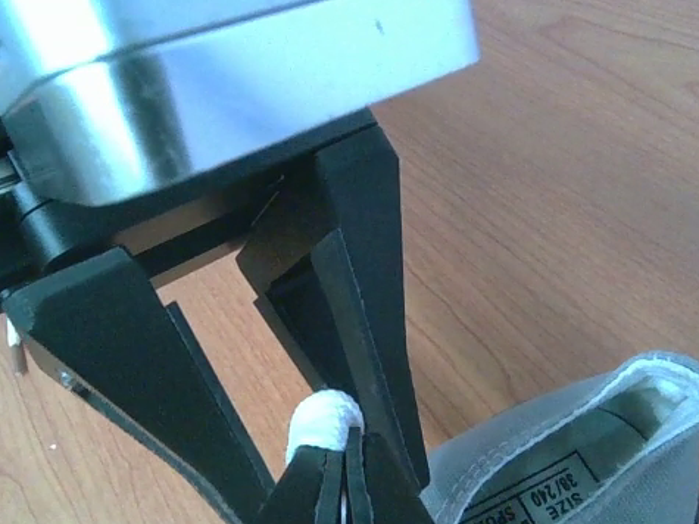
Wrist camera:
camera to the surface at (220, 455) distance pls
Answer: about 10.3 cm
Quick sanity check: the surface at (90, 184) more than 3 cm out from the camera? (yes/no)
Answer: yes
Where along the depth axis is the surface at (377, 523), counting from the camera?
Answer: about 6.3 cm
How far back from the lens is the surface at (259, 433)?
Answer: about 23.4 cm
